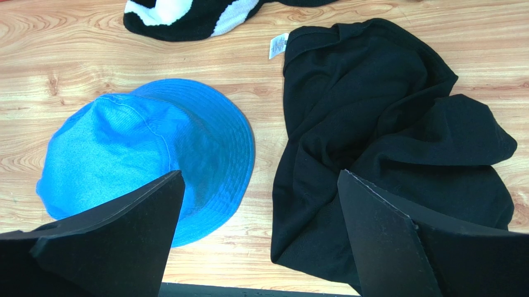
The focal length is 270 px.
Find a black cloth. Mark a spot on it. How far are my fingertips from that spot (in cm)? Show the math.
Where the fingertips would meet: at (259, 178), depth ~ 14.9 cm
Black cloth: at (377, 123), depth ~ 28.1 cm
Ahead = object depth - fingertip depth = 28.1 - 14.9 = 13.2 cm
Right of the fingertips ~ 12.4 cm
Down from the fingertips ~ -4.3 cm
Total distance = sqrt(ahead**2 + right**2 + down**2) = sqrt(13.2**2 + 12.4**2 + (-4.3)**2) = 18.6 cm
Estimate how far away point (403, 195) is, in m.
0.227
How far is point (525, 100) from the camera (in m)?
0.306
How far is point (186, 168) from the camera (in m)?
0.257
